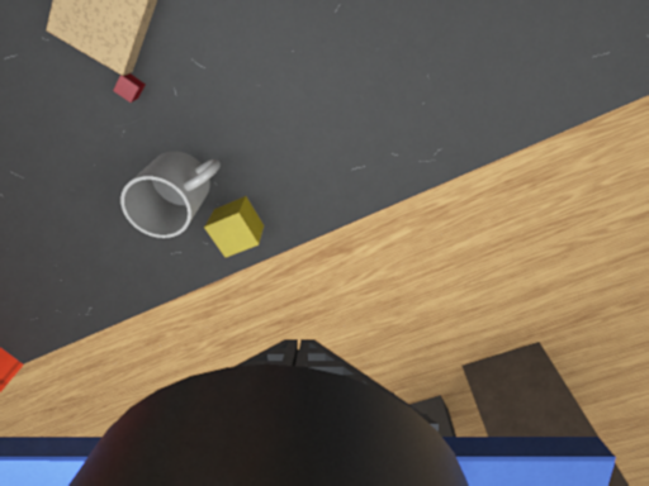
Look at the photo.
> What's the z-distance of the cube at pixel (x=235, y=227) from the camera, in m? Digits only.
0.465
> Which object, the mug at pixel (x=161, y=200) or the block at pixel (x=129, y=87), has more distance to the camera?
mug
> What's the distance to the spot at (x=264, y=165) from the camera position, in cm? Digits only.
47.4
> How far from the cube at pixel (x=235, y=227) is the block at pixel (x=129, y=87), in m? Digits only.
0.184
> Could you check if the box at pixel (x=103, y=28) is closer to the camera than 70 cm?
Yep
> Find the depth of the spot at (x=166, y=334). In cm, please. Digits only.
156.4
